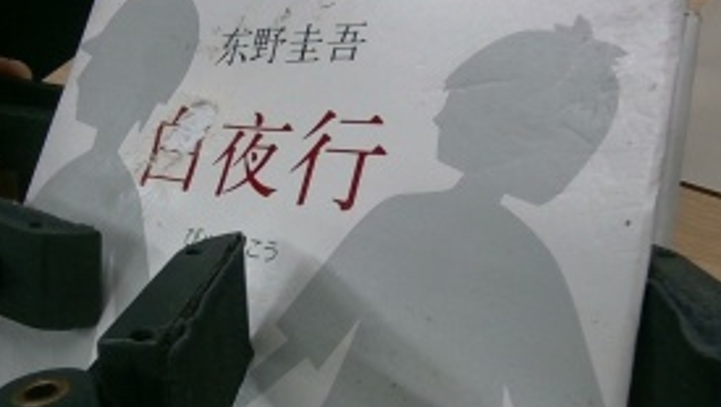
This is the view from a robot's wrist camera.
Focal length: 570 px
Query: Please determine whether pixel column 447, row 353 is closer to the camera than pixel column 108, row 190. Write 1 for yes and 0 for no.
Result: 1
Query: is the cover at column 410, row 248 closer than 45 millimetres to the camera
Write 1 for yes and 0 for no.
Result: 0
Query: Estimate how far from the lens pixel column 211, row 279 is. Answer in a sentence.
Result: The picture puts pixel column 211, row 279 at a depth of 81 millimetres.
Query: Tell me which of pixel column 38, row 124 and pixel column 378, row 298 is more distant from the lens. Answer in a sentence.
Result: Of pixel column 38, row 124 and pixel column 378, row 298, the more distant from the viewpoint is pixel column 38, row 124.
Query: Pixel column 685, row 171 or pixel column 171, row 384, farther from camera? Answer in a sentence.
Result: Measured from the camera, the farther of pixel column 685, row 171 and pixel column 171, row 384 is pixel column 685, row 171.
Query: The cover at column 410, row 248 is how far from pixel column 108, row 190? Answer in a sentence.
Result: In the real scene, pixel column 108, row 190 and the cover at column 410, row 248 are separated by 90 millimetres, point to point.
